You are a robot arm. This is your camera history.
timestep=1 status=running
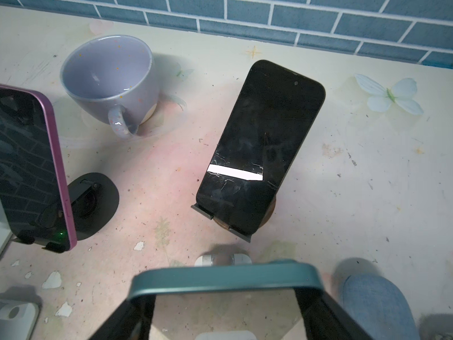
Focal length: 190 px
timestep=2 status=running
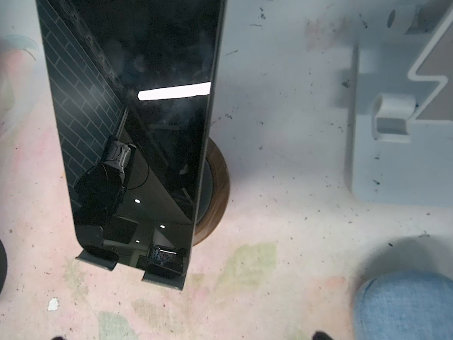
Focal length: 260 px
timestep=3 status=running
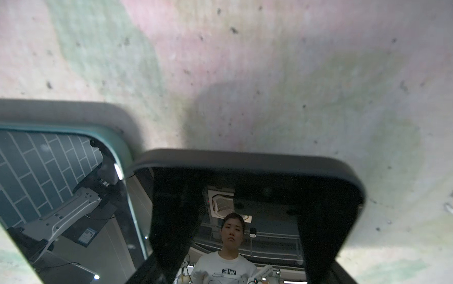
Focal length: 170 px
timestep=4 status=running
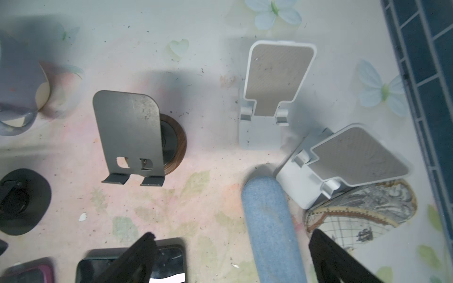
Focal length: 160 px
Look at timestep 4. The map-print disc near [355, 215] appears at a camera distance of two hundred eleven millimetres.
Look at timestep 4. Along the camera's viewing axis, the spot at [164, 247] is two hundred twenty-four millimetres out.
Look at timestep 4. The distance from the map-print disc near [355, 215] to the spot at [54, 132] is four hundred fifty-one millimetres.
